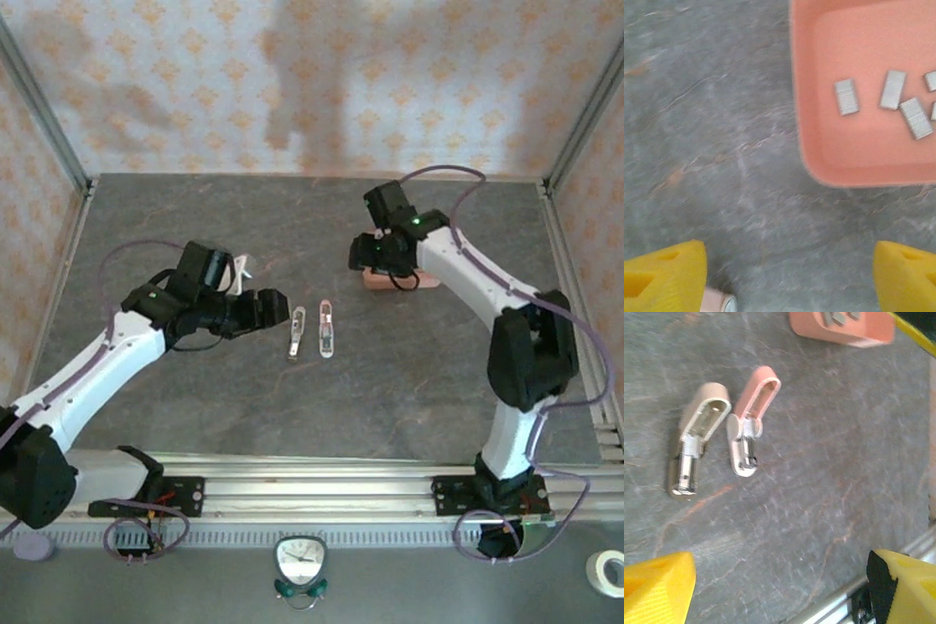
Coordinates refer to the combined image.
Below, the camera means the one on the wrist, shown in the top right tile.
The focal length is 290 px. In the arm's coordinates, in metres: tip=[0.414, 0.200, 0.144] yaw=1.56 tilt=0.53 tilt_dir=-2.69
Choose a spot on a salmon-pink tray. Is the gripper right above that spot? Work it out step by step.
Salmon-pink tray: pixel (881, 168)
Spot straight below the gripper: (831, 197)
Offset right in the picture ≈ 0.036 m
Offset up in the picture ≈ 0.022 m
Picture right, in the arm's axes = (cos(yaw), sin(yaw)) = (cos(1.56), sin(1.56)) = (0.011, 1.000)
Picture up, in the arm's axes = (-sin(yaw), cos(yaw)) = (-1.000, 0.011)
Move = offset right · picture right + offset up · picture up = 0.036 · (0.011, 1.000) + 0.022 · (-1.000, 0.011) = (-0.022, 0.036) m
New position = tip + move = (0.414, 0.200) + (-0.022, 0.036) = (0.392, 0.236) m
Length of the move = √((-0.022)² + 0.036²) = 0.042 m
Lined up (within 0.02 m)? 0.042 ≥ 0.02, so no
